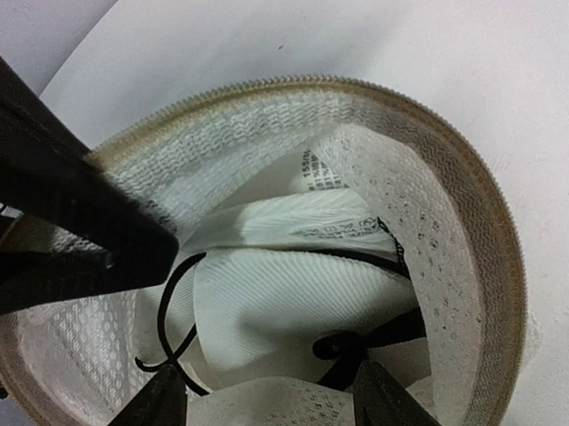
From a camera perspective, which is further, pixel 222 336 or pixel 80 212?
pixel 222 336

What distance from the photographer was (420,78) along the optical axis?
0.742 feet

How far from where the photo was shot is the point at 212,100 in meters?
0.06

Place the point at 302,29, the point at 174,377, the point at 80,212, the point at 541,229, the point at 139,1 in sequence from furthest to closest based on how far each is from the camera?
the point at 139,1, the point at 302,29, the point at 541,229, the point at 174,377, the point at 80,212

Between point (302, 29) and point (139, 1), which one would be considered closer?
point (302, 29)

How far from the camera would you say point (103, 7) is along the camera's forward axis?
0.41 m

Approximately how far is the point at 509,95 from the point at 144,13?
1.392 feet

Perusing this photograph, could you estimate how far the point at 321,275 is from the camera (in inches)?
7.45

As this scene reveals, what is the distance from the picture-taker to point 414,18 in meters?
0.24

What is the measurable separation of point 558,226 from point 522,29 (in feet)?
0.57

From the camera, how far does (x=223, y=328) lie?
20.6 cm

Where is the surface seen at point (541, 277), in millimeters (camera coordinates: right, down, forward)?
(159, 39, 165)

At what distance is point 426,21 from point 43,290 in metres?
0.31

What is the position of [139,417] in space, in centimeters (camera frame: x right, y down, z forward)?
(-3.3, 4.7, 6.3)

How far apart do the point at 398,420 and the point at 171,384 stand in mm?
61

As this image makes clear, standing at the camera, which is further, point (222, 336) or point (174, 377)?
point (222, 336)

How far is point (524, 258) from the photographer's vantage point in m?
0.17

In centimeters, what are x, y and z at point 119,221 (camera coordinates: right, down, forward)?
(-3.4, 0.2, 6.4)

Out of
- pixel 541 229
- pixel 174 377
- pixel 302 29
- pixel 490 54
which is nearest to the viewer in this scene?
pixel 174 377

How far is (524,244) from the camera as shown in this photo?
6.87 inches

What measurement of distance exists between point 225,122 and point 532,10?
1.079 feet

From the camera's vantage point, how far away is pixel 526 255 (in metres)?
0.17

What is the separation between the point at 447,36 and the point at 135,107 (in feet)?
0.97
